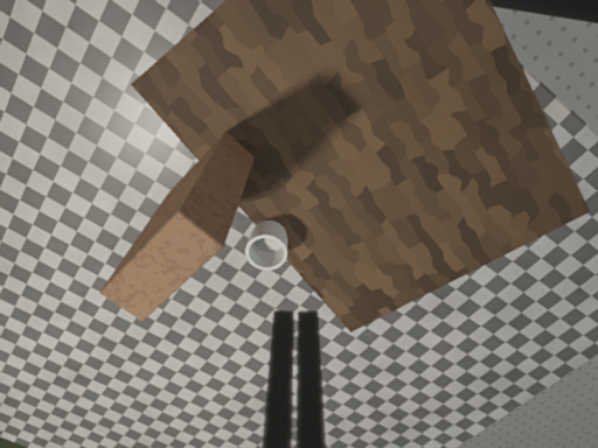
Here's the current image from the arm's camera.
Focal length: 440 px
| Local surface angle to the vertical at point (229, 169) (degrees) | 0 |
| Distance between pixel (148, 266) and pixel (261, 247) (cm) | 15 |
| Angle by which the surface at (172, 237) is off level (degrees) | 0 |
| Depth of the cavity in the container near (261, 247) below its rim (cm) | 2 |
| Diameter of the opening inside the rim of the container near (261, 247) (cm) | 3 |
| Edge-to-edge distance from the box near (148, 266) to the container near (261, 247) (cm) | 4 |
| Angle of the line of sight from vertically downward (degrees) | 29 |
